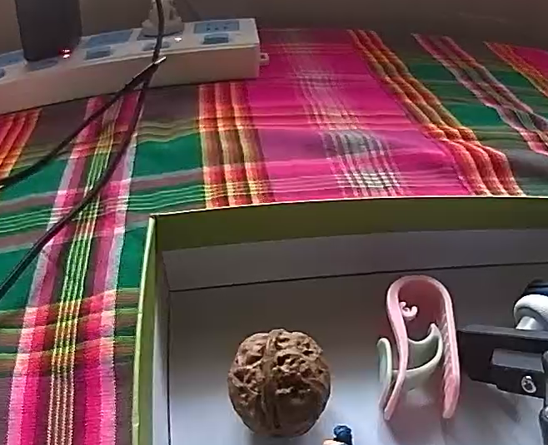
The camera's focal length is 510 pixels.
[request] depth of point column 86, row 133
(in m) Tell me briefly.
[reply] Roughly 0.293 meters.
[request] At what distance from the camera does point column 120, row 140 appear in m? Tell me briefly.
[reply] It's about 0.281 meters away.
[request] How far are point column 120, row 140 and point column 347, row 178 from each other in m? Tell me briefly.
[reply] approx 0.130 meters
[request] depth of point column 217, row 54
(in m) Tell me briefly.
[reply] Roughly 0.335 meters from the viewpoint.
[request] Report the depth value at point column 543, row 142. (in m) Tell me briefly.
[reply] That's 0.295 meters.
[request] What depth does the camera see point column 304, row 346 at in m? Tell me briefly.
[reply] 0.136 meters, roughly.
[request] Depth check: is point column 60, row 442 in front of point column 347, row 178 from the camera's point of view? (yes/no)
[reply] Yes
